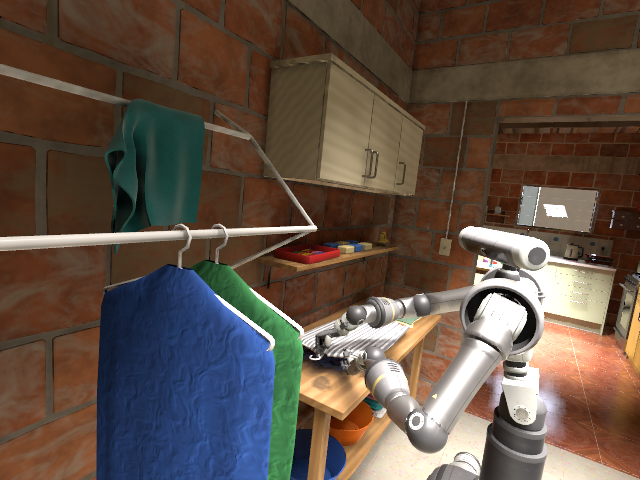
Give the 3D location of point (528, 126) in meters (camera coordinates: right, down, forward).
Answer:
(2.984, -1.624, 5.032)

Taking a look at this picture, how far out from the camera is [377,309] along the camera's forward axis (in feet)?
4.27

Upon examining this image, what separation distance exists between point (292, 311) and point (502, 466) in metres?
0.99

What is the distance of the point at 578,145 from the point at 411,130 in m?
4.67

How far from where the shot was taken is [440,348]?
2.52 meters

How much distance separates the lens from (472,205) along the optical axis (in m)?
2.35

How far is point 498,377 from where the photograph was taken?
318.6 centimetres

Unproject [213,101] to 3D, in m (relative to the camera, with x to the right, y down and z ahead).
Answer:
(-0.341, -0.444, 1.127)

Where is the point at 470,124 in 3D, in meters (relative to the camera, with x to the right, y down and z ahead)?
(0.998, -0.766, 2.332)

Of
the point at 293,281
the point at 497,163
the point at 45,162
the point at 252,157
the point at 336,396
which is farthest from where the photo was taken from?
the point at 497,163

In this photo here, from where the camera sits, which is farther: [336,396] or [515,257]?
[336,396]

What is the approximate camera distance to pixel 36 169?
765mm

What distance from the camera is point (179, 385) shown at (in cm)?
60.2

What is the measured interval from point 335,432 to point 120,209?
1524 millimetres

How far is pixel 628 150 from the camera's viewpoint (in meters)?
4.87

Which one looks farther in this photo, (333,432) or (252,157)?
(333,432)

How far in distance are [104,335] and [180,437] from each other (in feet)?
0.84

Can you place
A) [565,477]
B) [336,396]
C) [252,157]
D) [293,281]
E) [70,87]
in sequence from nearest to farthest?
[70,87] < [336,396] < [252,157] < [293,281] < [565,477]

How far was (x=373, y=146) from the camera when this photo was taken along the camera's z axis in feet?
5.11

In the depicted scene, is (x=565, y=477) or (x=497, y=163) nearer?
(x=565, y=477)

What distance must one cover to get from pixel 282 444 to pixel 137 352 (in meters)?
0.31

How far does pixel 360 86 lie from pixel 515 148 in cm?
520.4

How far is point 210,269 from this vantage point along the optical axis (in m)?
0.67
